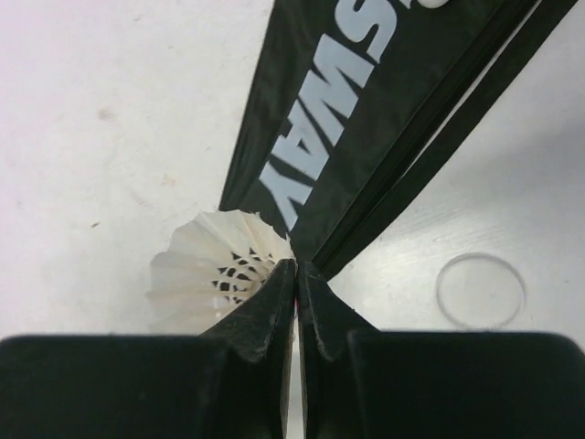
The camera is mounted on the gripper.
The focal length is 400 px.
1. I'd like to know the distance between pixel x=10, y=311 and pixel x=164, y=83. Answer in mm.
roughly 433 mm
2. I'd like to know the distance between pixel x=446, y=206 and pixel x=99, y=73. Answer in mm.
roughly 354 mm
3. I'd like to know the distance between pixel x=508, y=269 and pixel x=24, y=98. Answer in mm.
roughly 522 mm
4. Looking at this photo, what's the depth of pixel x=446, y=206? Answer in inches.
roughly 11.9 in
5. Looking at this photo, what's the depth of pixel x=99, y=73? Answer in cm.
roughly 39.9 cm
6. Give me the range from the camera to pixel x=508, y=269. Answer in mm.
roughly 296 mm
